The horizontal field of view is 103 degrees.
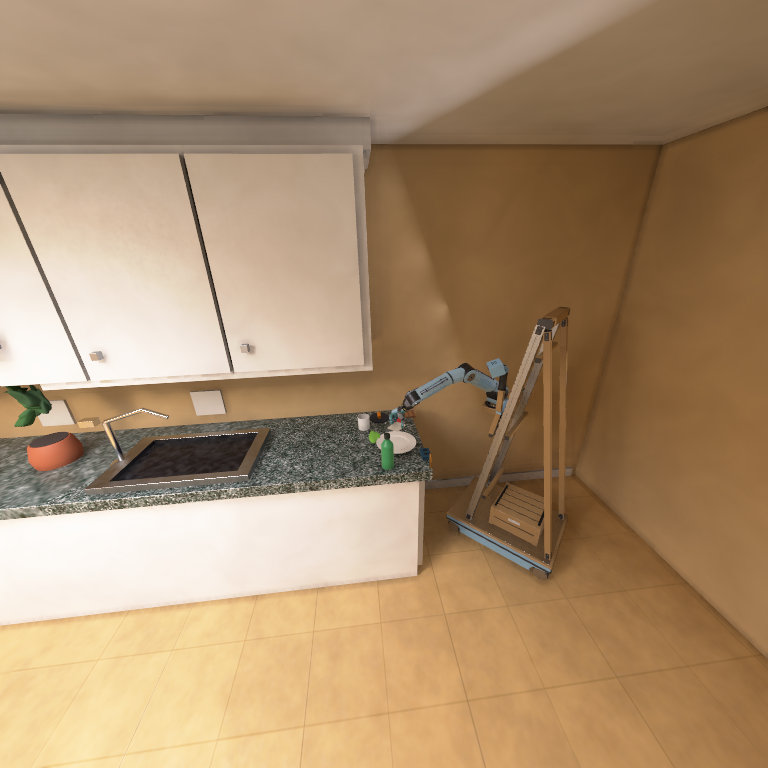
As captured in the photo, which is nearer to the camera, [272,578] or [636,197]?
[272,578]

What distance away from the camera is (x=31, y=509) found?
5.081 feet

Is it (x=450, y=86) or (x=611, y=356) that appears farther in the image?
(x=611, y=356)

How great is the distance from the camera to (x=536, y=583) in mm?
2023

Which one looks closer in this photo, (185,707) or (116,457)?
(185,707)

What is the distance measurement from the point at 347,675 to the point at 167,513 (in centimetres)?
131.2

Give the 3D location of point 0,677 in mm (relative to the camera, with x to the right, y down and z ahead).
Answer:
(-2084, 1595, 1637)

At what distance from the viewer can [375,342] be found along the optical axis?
7.514ft

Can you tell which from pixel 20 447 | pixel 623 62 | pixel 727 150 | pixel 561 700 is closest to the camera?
pixel 623 62

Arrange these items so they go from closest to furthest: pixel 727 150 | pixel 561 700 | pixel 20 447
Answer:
pixel 561 700
pixel 727 150
pixel 20 447

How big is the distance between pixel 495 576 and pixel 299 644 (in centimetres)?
131.2

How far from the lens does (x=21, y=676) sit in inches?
64.50

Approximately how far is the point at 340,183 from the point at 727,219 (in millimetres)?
2120

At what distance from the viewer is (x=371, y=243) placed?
6.649 feet

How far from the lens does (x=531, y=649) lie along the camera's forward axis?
5.533 feet

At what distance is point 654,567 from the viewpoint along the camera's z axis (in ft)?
6.90

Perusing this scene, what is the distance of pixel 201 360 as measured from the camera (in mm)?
1630

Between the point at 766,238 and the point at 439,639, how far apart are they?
8.991 feet

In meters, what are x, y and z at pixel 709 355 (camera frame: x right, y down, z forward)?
(1.939, -0.170, 1.794)

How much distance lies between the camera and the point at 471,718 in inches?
56.77

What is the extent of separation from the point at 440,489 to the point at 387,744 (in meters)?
1.70

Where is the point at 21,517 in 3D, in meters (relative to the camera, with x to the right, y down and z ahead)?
(-1.878, 0.692, 1.561)

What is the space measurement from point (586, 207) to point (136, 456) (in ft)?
11.06
